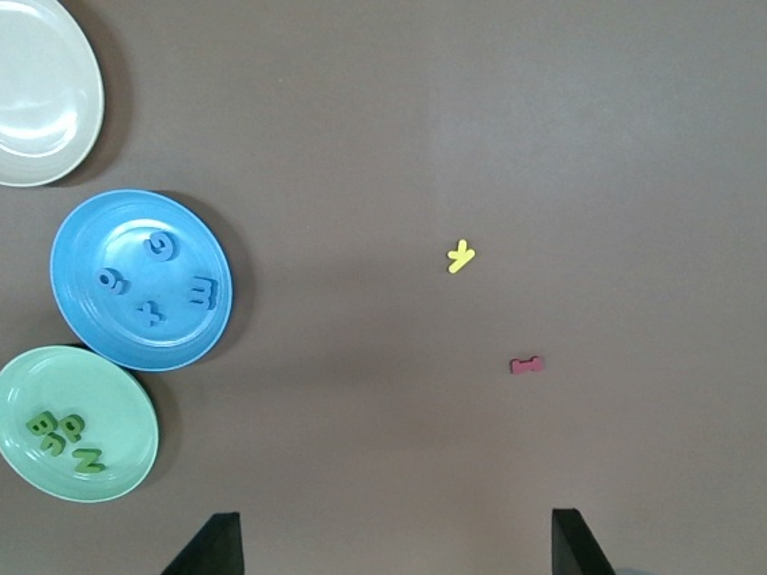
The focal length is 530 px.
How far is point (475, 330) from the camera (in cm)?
59.0
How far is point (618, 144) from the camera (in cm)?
53.5
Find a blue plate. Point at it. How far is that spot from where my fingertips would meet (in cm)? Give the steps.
Where the fingertips would meet: at (396, 519), depth ≈ 16.4 cm
Blue plate: at (139, 271), depth ≈ 57.9 cm
Forward = object depth − fingertip depth = 57.9 − 16.4 = 41.5 cm
Right of the fingertips ≈ -31.3 cm
Down from the fingertips ≈ -12.3 cm
Distance = √(forward² + right² + down²) = √(41.5² + (-31.3)² + (-12.3)²) = 53.4 cm
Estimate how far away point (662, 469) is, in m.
0.63
